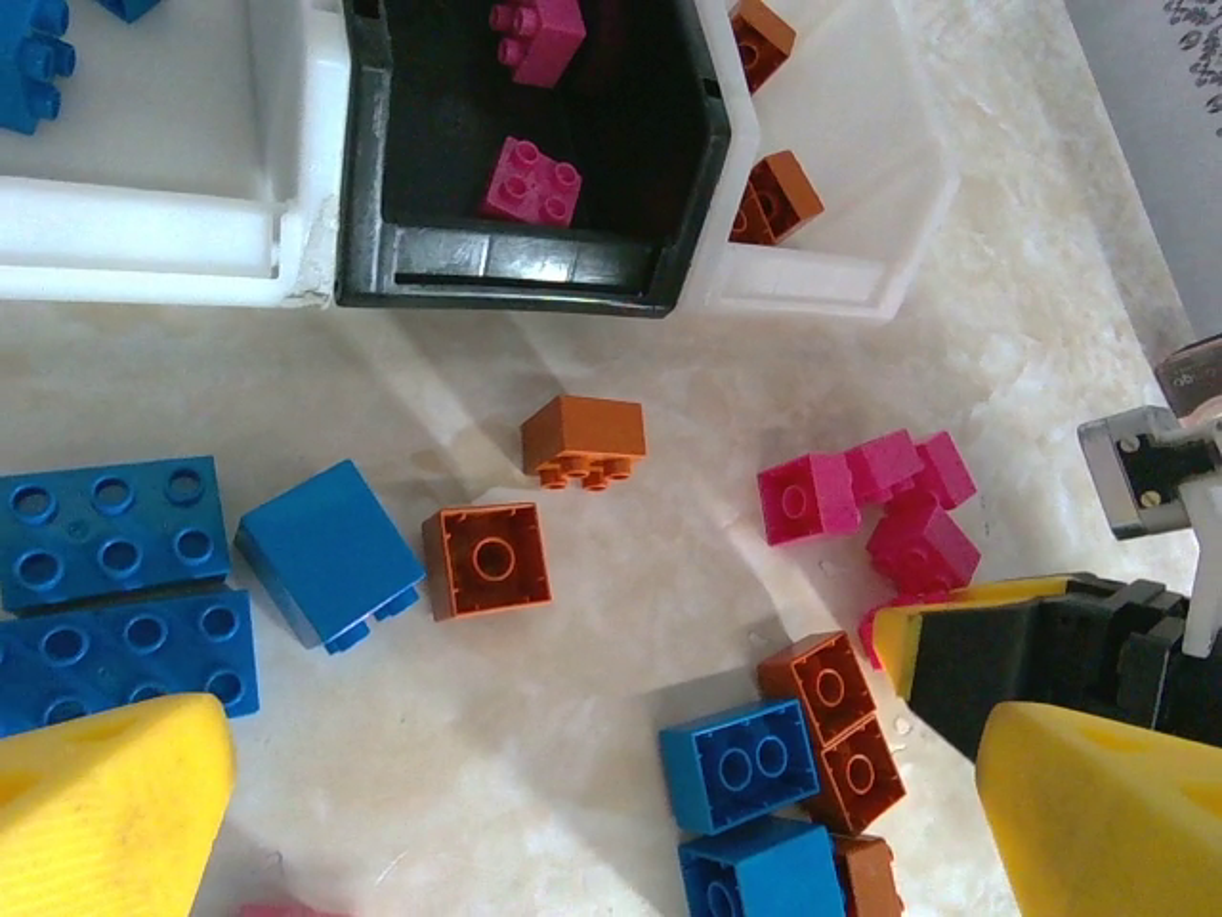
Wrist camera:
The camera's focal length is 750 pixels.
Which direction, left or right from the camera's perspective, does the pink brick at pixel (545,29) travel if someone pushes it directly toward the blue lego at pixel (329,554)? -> Left.
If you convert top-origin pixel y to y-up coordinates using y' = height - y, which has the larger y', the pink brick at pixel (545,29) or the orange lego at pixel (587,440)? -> The pink brick.
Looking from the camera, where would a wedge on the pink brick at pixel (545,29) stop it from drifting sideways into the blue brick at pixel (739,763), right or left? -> Right.
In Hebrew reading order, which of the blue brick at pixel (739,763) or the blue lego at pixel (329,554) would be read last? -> The blue lego.
